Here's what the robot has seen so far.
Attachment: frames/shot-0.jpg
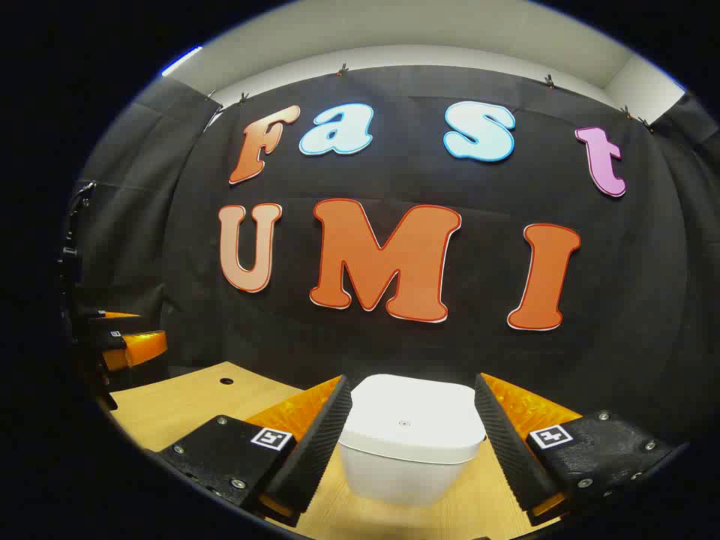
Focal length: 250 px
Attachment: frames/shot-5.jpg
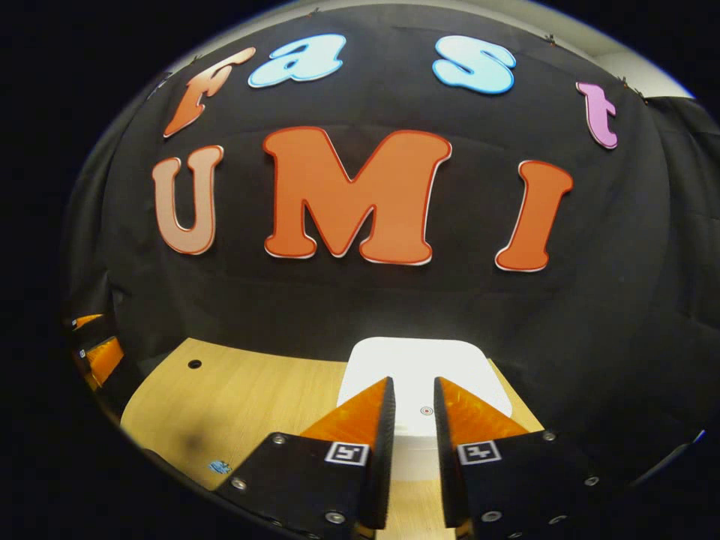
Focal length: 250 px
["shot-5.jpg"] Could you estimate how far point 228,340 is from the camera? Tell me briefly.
Depth: 66.4 cm.

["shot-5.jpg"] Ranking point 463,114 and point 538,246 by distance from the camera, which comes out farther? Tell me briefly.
The farther one is point 538,246.

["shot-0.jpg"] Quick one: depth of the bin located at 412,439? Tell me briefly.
Somewhere near 20.4 cm.

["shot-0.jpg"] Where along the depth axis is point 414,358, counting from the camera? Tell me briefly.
55.2 cm, roughly.

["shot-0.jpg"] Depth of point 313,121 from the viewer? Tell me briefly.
Roughly 56.9 cm from the viewpoint.

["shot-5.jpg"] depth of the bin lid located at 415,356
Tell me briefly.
Around 31.0 cm.

